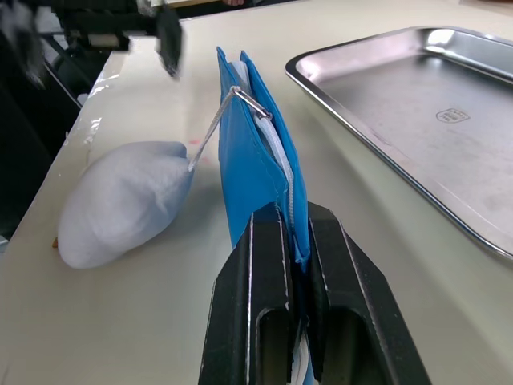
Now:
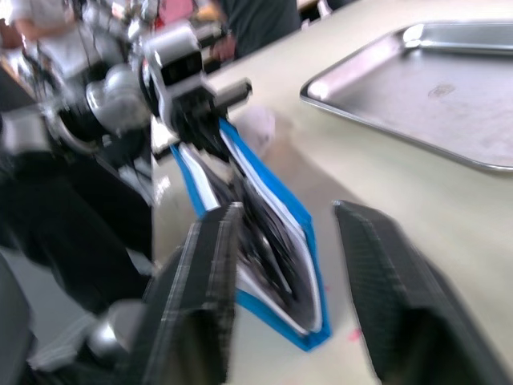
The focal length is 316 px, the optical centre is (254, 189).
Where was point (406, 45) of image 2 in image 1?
[428, 48]
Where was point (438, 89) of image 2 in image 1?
[449, 112]
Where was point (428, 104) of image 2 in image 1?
[432, 128]
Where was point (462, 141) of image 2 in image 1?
[461, 192]
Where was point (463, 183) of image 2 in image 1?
[449, 256]
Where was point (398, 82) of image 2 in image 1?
[405, 88]
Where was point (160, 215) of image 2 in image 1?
[63, 163]
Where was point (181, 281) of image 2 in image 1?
on the gripper
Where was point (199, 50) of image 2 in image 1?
out of view
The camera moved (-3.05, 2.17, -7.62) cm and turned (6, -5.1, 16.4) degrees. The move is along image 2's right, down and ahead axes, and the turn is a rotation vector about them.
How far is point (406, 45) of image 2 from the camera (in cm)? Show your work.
Same point in image 1: (428, 48)
Lens distortion: small
Corrected for the turn = (428, 48) rotated by (-6, 5.1, -16.4) degrees = (413, 34)
Shift in y = 34 − 45 = -11 px
Pixels from centre = 34 − 189 = -155 px
Depth = (focal length × move down − pixels from centre × move ahead) ÷ shift = (316 × 2.17 − (-155) × (-7.62)) ÷ (-11) = (685.72 − 1181.1) ÷ (-11) = -495.38 ÷ (-11) = 45.0 cm
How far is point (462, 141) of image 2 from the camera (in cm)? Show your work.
Same point in image 1: (461, 192)
Lens distortion: small
Corrected for the turn = (461, 192) rotated by (-6, 5.1, -16.4) degrees = (499, 159)
Shift in x = 499 − 462 = 37 px
Pixels from centre = 499 − 254 = 245 px
Depth = (focal length × move right − pixels from centre × move ahead) ÷ shift = (316 × (-3.05) − 245 × (-7.62)) ÷ 37 = (-963.8 − (-1866.9)) ÷ 37 = 903.1 ÷ 37 = 24.4 cm
